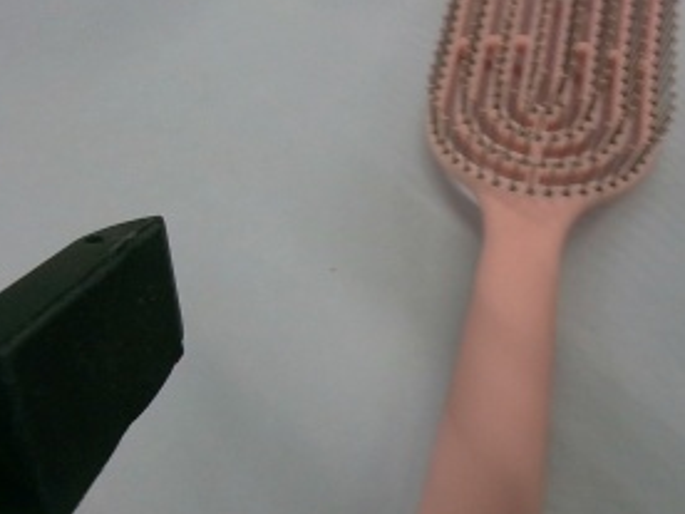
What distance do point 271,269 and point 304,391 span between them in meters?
0.039

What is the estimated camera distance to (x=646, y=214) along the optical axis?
15.4 centimetres

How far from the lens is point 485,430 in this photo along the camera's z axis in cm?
13.9

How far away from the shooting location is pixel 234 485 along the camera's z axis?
0.155 m

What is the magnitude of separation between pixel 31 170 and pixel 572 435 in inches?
7.90

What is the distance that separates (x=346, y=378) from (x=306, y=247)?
4.3 centimetres

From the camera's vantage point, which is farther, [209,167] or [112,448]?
[209,167]

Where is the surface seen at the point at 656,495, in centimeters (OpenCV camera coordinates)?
(8.0, 6.1, 13.1)

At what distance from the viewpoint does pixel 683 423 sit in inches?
5.28

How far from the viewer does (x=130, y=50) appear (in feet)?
0.708

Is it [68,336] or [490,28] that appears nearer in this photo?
[68,336]

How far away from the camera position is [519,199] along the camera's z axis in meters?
0.154

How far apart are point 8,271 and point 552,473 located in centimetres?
18.2

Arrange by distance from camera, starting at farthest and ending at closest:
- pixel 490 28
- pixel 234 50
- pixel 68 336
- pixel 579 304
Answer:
pixel 234 50, pixel 490 28, pixel 579 304, pixel 68 336

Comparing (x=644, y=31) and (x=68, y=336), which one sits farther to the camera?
(x=644, y=31)

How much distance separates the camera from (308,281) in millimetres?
170

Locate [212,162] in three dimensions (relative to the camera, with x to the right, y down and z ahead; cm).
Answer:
(-4.4, -3.3, 19.2)

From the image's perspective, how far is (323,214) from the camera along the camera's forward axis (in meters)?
0.176

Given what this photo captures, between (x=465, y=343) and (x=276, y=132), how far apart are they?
9.8 centimetres

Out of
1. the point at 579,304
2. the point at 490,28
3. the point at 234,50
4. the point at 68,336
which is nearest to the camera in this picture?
the point at 68,336

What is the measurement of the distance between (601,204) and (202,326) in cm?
12.9

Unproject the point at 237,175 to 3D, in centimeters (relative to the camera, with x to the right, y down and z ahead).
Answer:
(-3.5, -2.8, 18.8)

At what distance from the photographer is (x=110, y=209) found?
7.62 inches
